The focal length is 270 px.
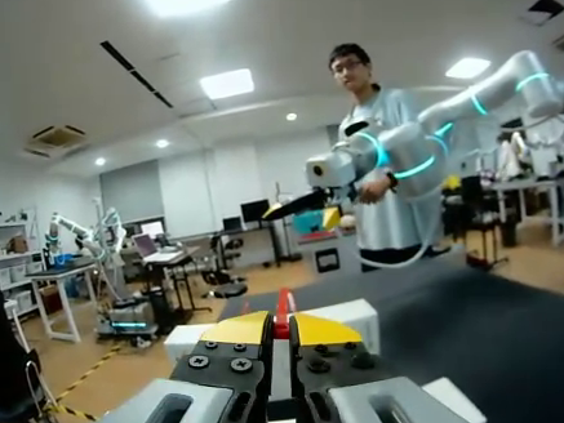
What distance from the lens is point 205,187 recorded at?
198.98 inches

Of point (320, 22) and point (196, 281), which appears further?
point (196, 281)

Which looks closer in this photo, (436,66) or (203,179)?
(436,66)

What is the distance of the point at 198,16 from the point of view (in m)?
1.691

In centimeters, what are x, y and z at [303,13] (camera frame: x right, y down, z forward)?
(18.9, -172.8, 193.1)

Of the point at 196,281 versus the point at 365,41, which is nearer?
the point at 365,41

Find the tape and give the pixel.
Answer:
[280, 320]

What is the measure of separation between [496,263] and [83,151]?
234.21 inches

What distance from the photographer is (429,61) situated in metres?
3.085

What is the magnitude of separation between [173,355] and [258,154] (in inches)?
195.95

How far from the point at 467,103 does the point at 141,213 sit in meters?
5.528

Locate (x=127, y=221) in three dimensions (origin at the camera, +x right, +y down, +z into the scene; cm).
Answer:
(-317.7, 23.6, 498.5)

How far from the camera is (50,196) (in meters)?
3.772

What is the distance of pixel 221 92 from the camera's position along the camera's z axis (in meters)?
3.168

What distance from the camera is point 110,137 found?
3.563 m

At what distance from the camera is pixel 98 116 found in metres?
2.811

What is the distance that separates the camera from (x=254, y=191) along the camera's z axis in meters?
5.093

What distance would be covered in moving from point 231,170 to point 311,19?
340.8 centimetres
